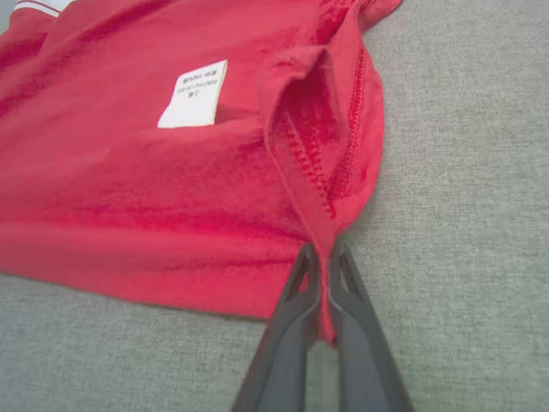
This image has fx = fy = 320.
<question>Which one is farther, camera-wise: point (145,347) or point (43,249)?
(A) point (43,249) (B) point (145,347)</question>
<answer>(A)</answer>
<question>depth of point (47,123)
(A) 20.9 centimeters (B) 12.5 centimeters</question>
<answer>(A)</answer>
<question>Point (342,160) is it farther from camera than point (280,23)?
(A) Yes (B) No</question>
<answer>(B)</answer>
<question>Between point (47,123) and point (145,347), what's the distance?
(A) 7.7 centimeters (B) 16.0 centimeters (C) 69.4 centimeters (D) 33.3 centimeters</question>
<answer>(B)</answer>
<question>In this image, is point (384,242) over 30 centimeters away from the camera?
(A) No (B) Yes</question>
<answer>(A)</answer>
